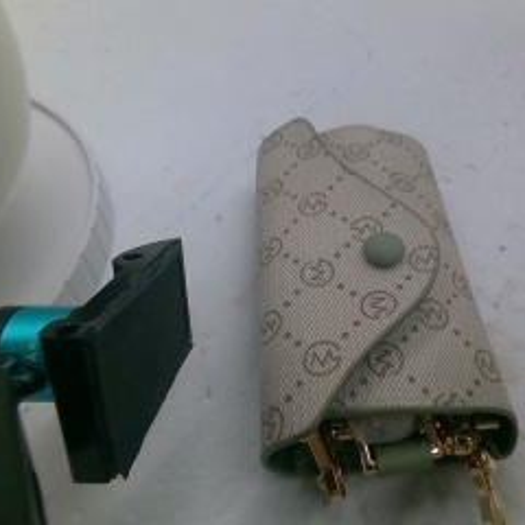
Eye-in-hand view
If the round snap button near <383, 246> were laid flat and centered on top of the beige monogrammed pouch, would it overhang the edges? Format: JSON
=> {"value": "no"}
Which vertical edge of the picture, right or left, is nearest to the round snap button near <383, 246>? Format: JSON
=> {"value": "right"}
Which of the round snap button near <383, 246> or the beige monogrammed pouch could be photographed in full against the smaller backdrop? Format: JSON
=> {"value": "the round snap button"}
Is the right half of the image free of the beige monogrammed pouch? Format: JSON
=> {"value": "no"}
